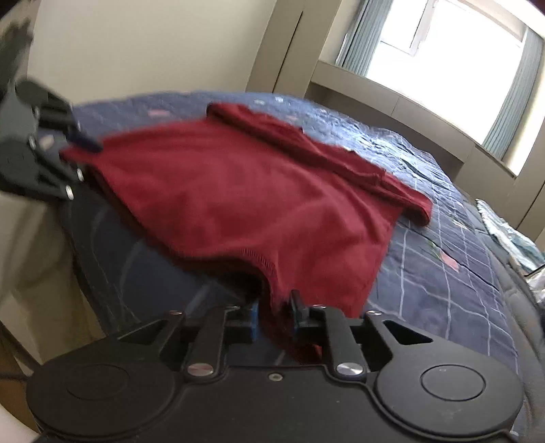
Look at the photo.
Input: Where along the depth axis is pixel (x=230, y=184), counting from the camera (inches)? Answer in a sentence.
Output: Measured from the camera, pixel (x=230, y=184) is 10.9 inches away.
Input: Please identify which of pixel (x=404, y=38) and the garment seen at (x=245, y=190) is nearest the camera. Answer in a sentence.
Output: In the comparison between pixel (x=404, y=38) and the garment seen at (x=245, y=190), the closer to the camera is the garment seen at (x=245, y=190).
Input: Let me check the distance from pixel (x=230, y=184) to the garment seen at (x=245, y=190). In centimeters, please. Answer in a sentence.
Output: From pixel (x=230, y=184) to the garment seen at (x=245, y=190) it is 1.9 centimeters.
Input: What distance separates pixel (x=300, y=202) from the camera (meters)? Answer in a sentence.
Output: From the viewpoint of this photo, pixel (x=300, y=202) is 0.279 meters away.
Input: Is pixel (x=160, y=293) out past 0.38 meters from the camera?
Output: no
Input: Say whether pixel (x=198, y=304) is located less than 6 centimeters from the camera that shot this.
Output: no
